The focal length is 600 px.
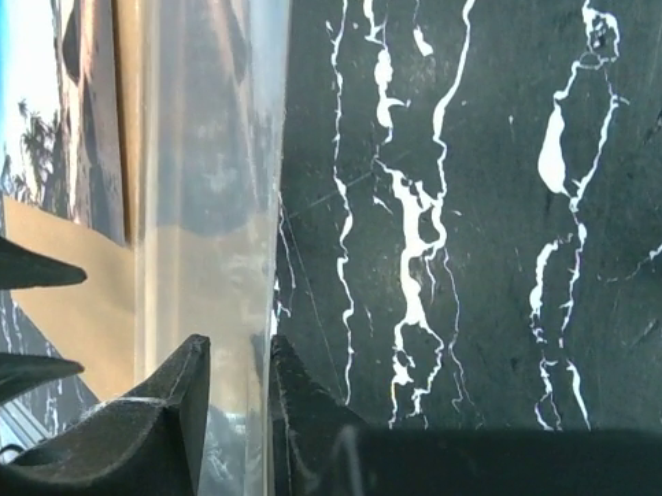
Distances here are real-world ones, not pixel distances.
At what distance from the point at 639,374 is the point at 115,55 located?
33.7cm

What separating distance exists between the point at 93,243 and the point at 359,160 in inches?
10.89

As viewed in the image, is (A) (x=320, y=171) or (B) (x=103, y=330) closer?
(A) (x=320, y=171)

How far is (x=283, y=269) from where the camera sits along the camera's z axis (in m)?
0.299

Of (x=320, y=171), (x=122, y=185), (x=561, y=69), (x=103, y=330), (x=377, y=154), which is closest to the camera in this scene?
(x=561, y=69)

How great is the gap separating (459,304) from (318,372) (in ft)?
0.302

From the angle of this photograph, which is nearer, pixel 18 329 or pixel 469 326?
pixel 469 326

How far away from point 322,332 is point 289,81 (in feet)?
0.388

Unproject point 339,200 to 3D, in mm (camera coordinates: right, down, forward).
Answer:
(3, -20, 265)

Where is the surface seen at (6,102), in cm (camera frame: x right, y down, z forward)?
(-30.2, -13.6, 52.6)

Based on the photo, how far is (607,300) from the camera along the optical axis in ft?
0.637

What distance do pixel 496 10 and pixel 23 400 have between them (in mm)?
708

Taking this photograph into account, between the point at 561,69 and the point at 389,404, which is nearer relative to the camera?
the point at 561,69

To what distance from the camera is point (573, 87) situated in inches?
7.53

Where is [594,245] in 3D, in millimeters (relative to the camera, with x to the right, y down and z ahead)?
(81, 0, 195)

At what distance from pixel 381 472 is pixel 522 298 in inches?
7.39

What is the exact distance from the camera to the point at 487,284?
222 millimetres

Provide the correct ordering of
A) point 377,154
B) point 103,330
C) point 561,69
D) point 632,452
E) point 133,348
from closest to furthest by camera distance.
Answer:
point 632,452, point 561,69, point 377,154, point 133,348, point 103,330

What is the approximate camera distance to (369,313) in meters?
0.264

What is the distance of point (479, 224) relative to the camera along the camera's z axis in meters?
0.220

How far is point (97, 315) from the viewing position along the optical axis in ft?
1.526

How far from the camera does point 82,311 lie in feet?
1.595

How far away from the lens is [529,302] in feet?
0.695
